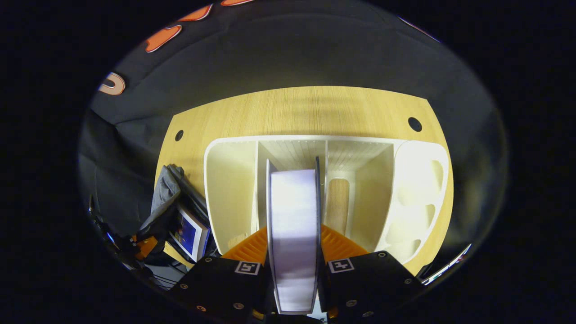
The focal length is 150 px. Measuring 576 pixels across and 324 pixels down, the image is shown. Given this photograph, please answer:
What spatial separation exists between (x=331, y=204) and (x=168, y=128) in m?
0.78

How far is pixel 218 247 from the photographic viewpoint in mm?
192

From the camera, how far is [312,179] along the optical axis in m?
0.12

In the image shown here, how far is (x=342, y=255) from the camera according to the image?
0.08 meters

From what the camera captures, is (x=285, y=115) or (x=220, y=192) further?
(x=285, y=115)

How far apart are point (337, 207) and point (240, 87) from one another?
474mm

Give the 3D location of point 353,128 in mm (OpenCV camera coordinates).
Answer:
(156, -103, 312)

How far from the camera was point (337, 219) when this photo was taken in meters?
0.29

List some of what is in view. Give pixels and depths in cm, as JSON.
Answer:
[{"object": "bookshelf", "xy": [229, 180], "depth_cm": 24.4}]

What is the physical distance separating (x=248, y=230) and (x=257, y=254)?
26.4cm

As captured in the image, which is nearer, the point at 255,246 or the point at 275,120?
the point at 255,246

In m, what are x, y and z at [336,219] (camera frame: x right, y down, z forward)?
(0.106, 0.136, 0.287)

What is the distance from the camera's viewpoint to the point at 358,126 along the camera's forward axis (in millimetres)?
310

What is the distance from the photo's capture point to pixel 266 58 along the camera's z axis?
232 millimetres

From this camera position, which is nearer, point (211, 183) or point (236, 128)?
point (211, 183)

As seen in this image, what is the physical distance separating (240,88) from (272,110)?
157mm

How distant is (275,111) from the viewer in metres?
0.37

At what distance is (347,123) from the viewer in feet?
1.04
